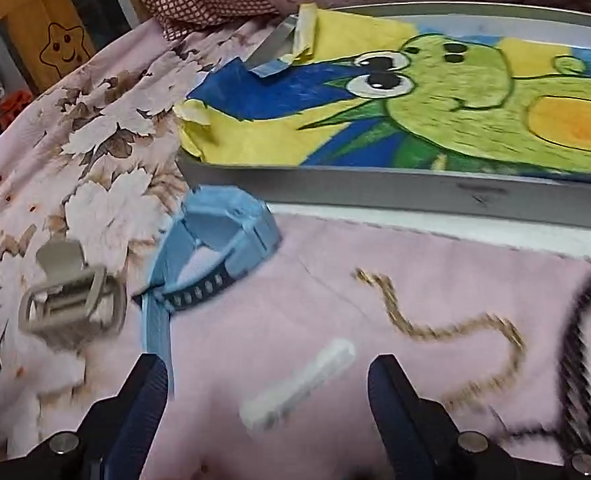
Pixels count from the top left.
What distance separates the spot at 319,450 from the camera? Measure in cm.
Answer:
14.3
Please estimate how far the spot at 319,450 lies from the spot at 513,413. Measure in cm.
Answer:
7.8
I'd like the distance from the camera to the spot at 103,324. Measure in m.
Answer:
0.206
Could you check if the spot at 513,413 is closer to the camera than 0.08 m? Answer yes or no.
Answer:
no
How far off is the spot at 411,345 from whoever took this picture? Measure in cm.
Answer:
16.6
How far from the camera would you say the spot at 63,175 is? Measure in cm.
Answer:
34.5
